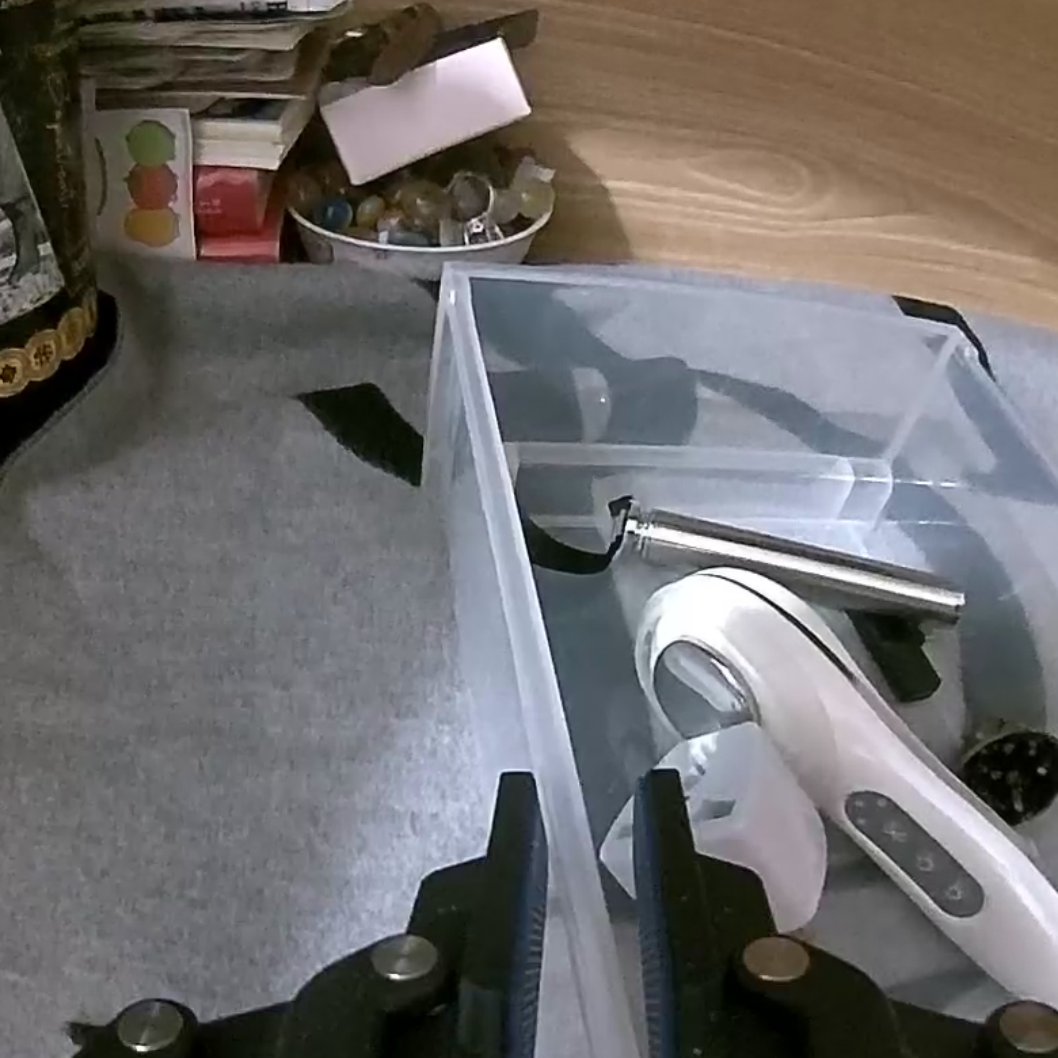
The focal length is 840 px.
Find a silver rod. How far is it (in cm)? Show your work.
Location: (853, 583)
Endpoints: (621, 528), (961, 608)
Size in the image = sqrt((961 - 621)^2 + (608 - 528)^2) = 349 px
Physical size: about 10.3 cm
Depth = focal length * physical size / size in the image = 840 * 10.3 / 349 = 24.8 cm
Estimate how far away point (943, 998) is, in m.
0.172
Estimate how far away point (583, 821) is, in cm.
11.1
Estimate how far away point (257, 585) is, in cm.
21.1
